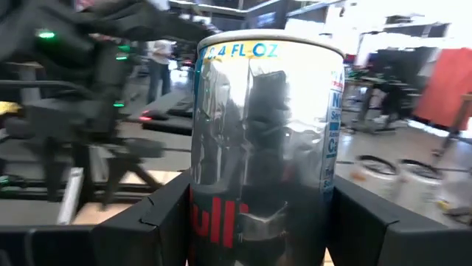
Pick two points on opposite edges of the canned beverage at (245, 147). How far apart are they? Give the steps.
Real size ≈ 4.7 cm
Edge pixels: (191, 142), (336, 158)
Apparent size = √((336 - 191)² + (158 - 142)²) = 146 px
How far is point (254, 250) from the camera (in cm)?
6.8
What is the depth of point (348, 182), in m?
0.086
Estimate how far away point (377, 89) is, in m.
4.683
